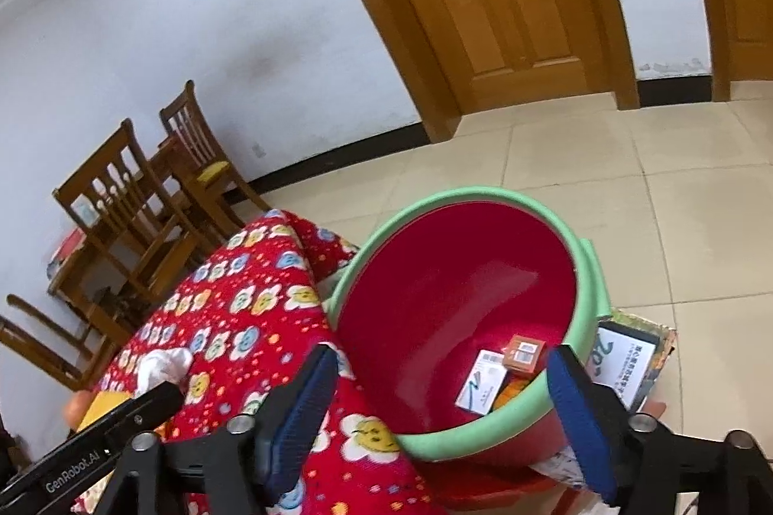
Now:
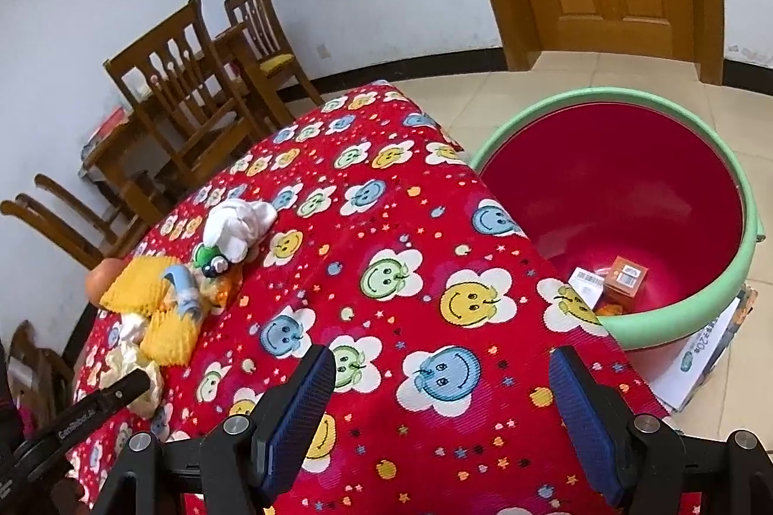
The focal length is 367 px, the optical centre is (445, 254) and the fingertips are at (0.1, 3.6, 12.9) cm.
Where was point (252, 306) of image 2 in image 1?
[181, 437]
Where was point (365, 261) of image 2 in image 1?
[242, 402]
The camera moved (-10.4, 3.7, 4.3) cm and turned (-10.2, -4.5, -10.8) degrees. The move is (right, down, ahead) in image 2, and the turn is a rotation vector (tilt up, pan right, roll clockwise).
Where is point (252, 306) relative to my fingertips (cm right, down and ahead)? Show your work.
Same point in image 1: (181, 437)
Lens distortion: too large to triangulate
Depth ~ 23.5 cm
Right of the camera ~ -13.8 cm
Down from the camera ~ 3.8 cm
Offset = (right, down, depth) - fingertips = (-13.8, 3.8, 23.5) - (0.1, 3.6, 12.9) = (-13.9, 0.2, 10.6) cm
Would the fingertips close on that exact spot? no
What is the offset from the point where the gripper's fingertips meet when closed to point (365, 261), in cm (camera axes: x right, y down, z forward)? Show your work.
Same point in image 1: (242, 402)
Lens distortion: too large to triangulate
Depth ~ 22.3 cm
Right of the camera = (x - centre x) * depth / focal length = (365 - 445) * 22.3 / 367 = -4.9 cm
Down from the camera = (y - centre y) * depth / focal length = (261 - 254) * 22.3 / 367 = 0.4 cm
Offset = (right, down, depth) - fingertips = (-4.9, 0.4, 22.3) - (0.1, 3.6, 12.9) = (-5.0, -3.2, 9.4) cm
Would the fingertips close on that exact spot? no
